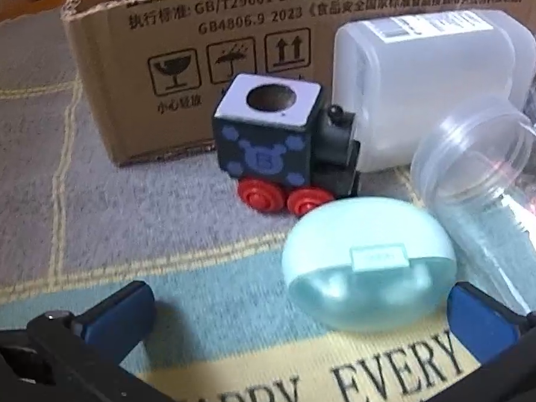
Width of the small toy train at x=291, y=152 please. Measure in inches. 2.0 inches
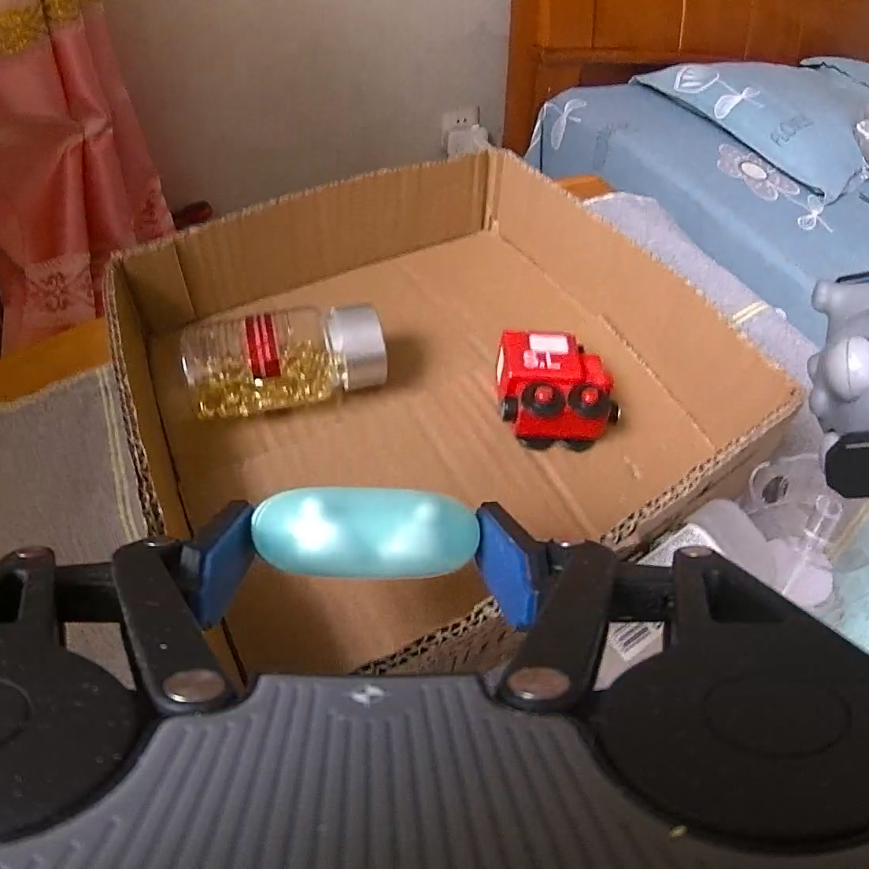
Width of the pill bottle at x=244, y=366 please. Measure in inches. 1.8 inches
